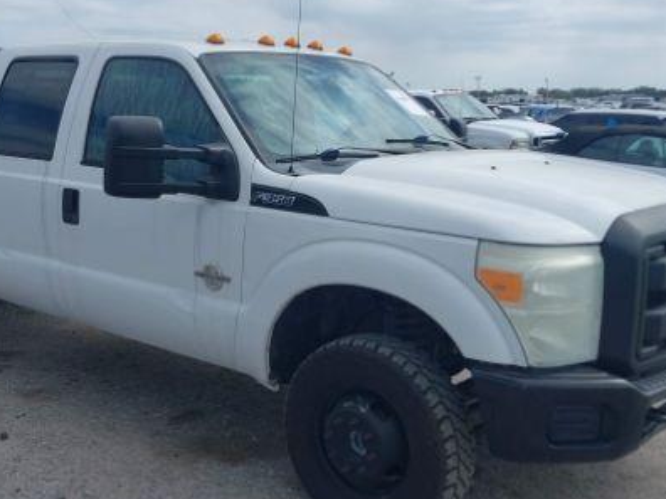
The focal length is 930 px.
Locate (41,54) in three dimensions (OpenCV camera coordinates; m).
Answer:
(-1.63, -1.09, 5.13)

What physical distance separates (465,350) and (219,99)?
5.49 ft

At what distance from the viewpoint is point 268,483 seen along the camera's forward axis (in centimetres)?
426

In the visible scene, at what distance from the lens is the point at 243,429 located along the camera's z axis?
193 inches

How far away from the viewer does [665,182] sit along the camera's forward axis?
13.9 feet

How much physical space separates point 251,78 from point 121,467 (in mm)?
1967

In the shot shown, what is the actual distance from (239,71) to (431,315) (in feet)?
5.56

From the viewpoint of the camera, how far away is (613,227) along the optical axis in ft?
11.1

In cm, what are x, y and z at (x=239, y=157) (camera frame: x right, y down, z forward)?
(-41, -40, 405)

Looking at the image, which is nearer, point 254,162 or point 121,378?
point 254,162

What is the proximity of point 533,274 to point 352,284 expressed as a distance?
0.75 metres

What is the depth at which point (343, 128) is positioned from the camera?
4.50 m

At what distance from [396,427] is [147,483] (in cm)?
133

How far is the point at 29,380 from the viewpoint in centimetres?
558

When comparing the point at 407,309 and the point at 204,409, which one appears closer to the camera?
the point at 407,309

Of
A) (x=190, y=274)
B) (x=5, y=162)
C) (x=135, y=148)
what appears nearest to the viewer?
(x=135, y=148)

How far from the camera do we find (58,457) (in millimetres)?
4455

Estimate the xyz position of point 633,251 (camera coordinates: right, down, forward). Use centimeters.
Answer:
(104, 1, 332)

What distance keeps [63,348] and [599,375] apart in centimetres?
405

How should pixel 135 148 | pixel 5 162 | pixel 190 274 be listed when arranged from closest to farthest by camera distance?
1. pixel 135 148
2. pixel 190 274
3. pixel 5 162

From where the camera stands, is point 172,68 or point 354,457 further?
point 172,68

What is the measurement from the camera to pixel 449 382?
11.6 feet

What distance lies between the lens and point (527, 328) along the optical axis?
3.26m
